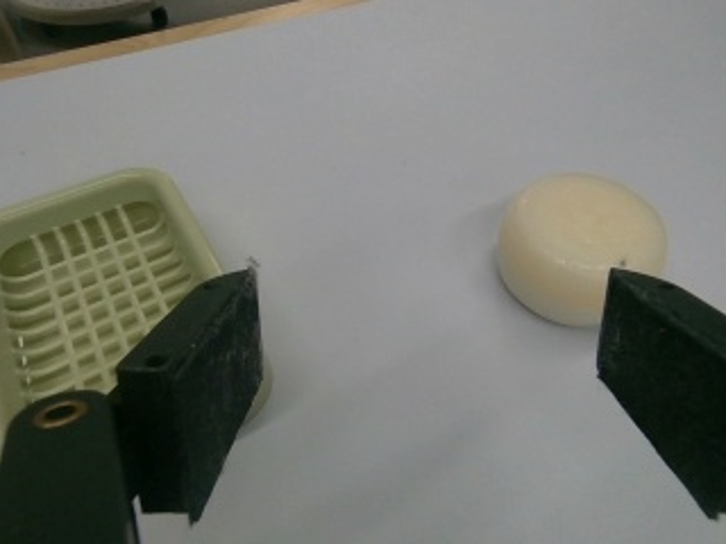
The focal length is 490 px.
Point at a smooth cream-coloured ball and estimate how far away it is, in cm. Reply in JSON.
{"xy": [581, 230], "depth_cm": 19.2}
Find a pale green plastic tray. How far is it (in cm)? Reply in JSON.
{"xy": [80, 264], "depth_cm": 20.4}
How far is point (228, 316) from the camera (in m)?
0.08
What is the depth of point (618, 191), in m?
0.21
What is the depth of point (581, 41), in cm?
37.6
